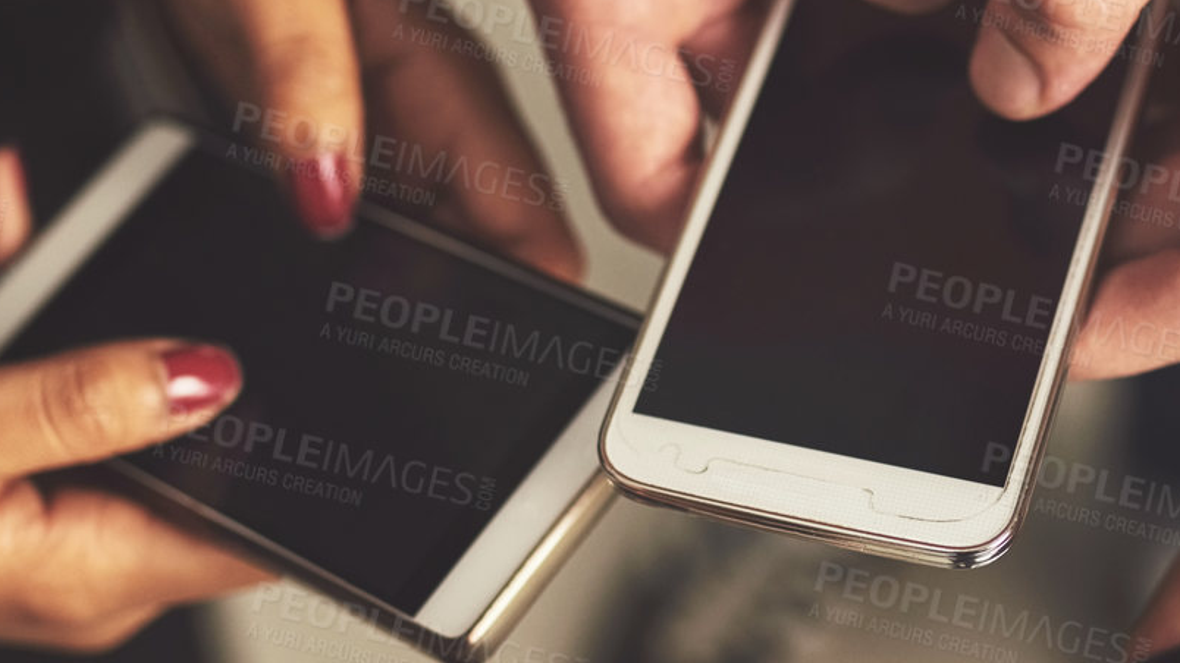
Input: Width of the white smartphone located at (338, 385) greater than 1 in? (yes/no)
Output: Yes.
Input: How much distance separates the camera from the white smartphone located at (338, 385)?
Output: It's about 38.0 cm away.
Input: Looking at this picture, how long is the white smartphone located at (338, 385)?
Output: Maybe 12.6 cm.
